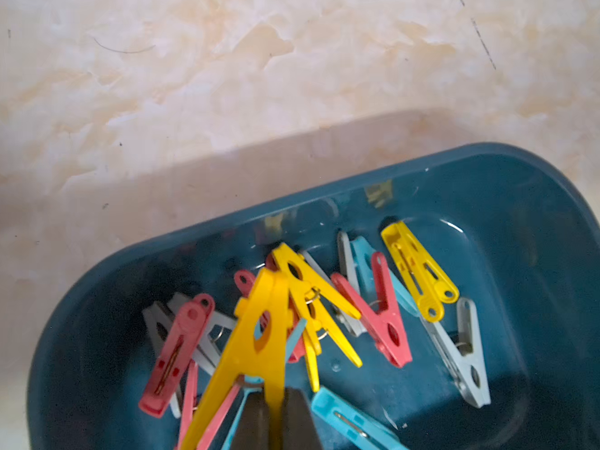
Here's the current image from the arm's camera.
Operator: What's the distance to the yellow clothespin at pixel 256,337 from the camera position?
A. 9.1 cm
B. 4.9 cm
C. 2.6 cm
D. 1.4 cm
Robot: A
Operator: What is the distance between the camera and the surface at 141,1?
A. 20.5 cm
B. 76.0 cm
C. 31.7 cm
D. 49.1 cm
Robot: A
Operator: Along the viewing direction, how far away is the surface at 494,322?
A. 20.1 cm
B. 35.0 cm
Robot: A
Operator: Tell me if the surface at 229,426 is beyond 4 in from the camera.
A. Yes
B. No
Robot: A
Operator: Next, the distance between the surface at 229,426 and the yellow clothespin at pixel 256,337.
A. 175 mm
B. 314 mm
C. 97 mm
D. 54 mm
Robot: C
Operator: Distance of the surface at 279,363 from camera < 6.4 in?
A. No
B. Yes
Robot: B
